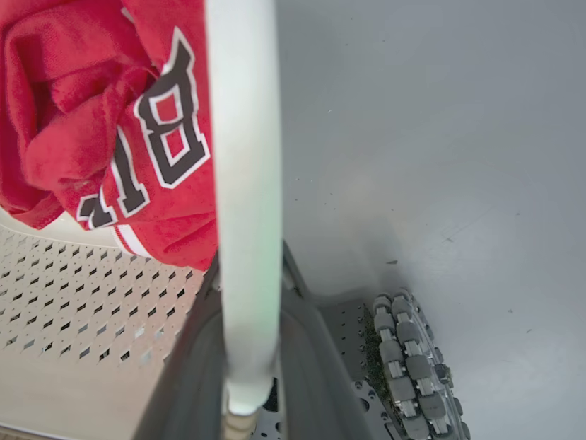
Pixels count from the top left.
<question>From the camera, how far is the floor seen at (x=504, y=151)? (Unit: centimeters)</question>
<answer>about 43.3 cm</answer>
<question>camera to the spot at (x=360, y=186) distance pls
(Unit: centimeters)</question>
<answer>about 47.0 cm</answer>
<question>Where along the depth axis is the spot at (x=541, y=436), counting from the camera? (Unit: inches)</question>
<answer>about 24.3 in</answer>
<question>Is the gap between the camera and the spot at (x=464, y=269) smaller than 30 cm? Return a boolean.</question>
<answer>false</answer>
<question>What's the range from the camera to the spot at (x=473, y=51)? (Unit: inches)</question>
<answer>about 15.5 in</answer>
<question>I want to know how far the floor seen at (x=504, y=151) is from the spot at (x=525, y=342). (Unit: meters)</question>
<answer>about 0.296 m</answer>
